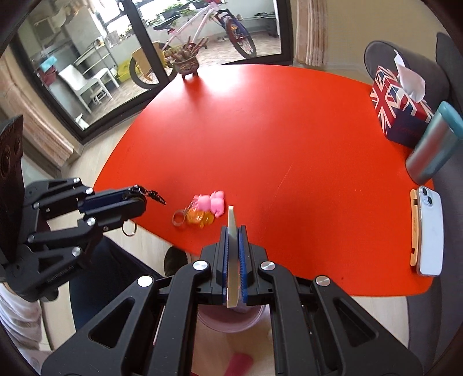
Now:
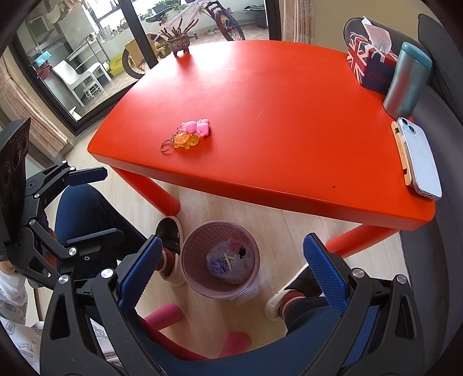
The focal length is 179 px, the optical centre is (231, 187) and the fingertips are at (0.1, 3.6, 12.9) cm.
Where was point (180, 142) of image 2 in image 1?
[193, 219]
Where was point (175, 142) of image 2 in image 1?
[188, 218]
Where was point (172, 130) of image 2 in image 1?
[184, 196]
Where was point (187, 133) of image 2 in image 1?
[201, 210]
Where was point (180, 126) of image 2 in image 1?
[192, 201]
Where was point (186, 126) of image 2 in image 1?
[200, 202]
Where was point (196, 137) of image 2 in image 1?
[211, 216]
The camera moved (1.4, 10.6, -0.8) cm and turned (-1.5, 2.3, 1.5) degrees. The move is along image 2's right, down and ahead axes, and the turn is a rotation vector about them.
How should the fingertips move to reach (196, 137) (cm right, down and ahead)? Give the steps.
Match in image 1: (211, 216)
Lens distortion: small
Without the rotation = (211, 216) rotated by (1.5, -2.3, -1.5) degrees = (204, 212)
Parallax in y = 212 - 137 = 75 px
Pixels from centre = 212 - 187 = 25 px
Depth = (focal length * move down - pixels from centre * move ahead) / parallax = (179 * 10.6 - 25 * (-0.8)) / 75 = (1897.4 - (-20)) / 75 = 1917.4 / 75 = 25.6 cm
Right of the camera ~ -5.2 cm
Down from the camera ~ -7.5 cm
Offset = (right, down, depth) - fingertips = (-5.2, -7.5, 25.6) - (0.1, 3.6, 12.9) = (-5.3, -11.1, 12.7) cm
Is that point where the fingertips would close? no
